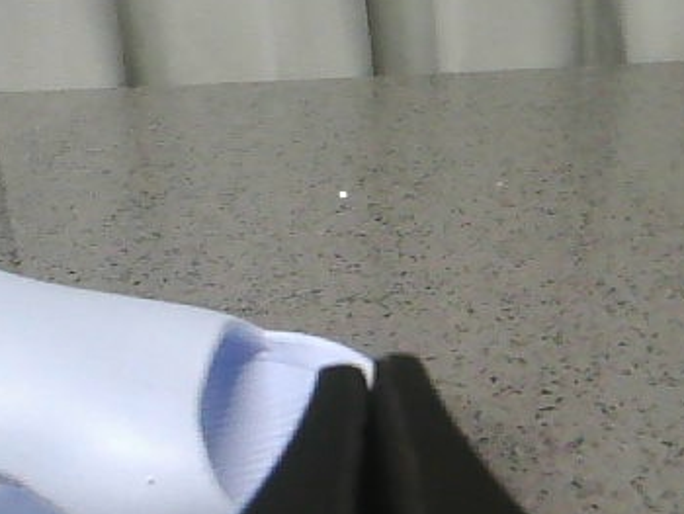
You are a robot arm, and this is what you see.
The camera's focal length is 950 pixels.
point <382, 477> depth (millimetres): 91
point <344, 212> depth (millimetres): 429
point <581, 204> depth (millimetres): 419
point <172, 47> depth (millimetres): 669
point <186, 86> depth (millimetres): 641
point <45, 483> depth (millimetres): 222
